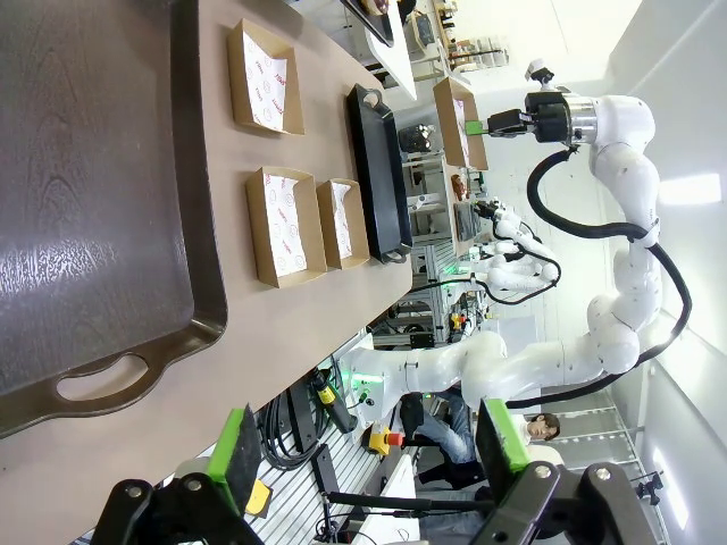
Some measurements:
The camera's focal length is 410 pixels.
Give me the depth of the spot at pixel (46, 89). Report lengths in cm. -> about 21.6 cm
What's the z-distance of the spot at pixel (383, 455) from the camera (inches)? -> about 48.2 in
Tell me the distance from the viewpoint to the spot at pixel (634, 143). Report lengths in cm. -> about 57.8 cm
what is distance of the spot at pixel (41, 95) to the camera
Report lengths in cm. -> about 21.3 cm
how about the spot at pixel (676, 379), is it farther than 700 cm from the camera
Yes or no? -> no
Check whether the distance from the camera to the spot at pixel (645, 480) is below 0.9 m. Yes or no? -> yes
